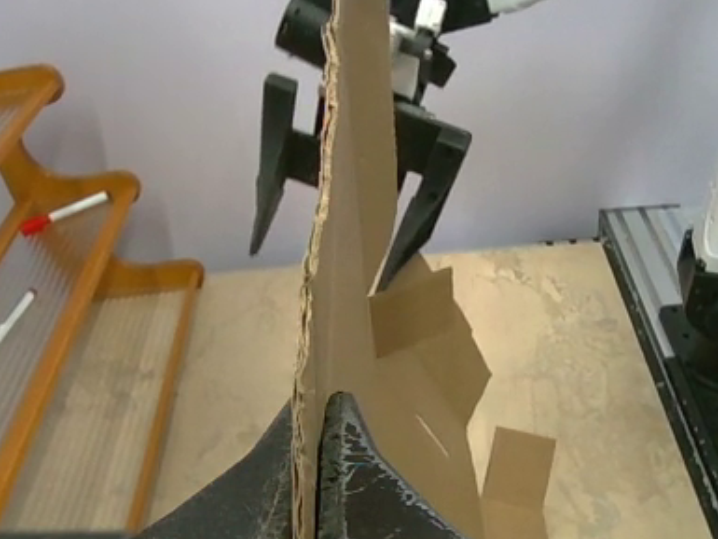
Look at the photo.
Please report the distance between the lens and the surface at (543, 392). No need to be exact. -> It's about 0.72 meters away.
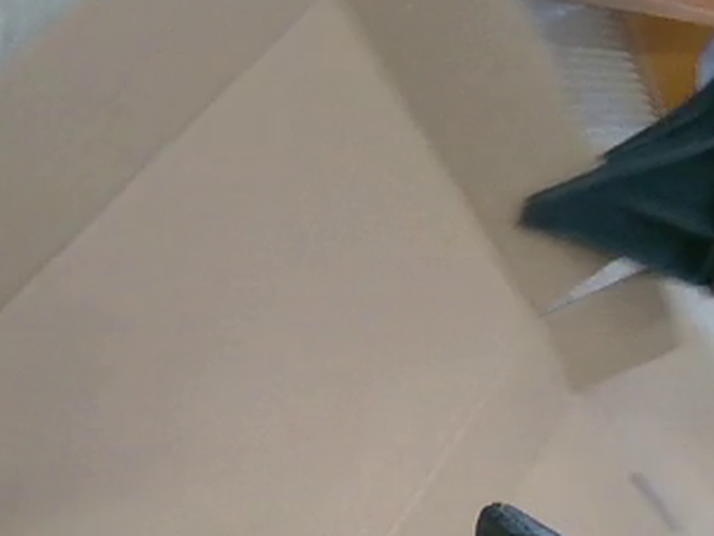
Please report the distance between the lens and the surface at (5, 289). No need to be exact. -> It's about 0.29 meters away.
